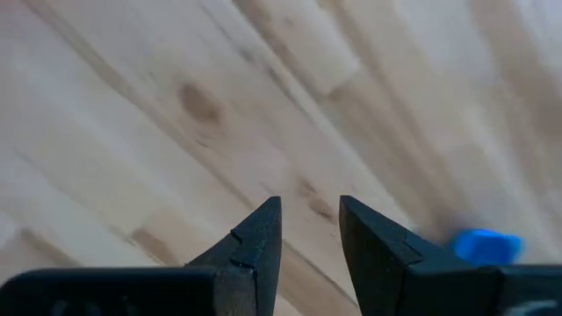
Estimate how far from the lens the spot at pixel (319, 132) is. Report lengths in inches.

around 9 in

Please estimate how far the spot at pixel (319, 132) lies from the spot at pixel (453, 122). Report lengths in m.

around 0.11 m

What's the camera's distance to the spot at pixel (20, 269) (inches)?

around 8 in

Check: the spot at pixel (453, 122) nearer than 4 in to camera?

nope

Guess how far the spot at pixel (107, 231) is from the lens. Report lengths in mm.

around 217 mm

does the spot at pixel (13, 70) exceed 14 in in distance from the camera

nope

